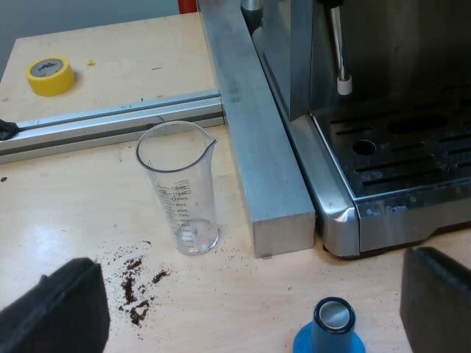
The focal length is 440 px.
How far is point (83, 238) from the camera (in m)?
0.416
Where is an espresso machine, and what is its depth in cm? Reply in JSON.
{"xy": [346, 213], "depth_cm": 34.2}
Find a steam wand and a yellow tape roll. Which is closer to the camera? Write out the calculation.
Steam wand: pixel (338, 52), depth ≈ 37.2 cm
Yellow tape roll: pixel (50, 76), depth ≈ 56.7 cm
Depths: 37.2 < 56.7
Closer: steam wand
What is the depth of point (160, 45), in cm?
64.4
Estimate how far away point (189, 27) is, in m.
0.671
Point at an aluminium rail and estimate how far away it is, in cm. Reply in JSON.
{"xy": [257, 140], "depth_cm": 41.3}
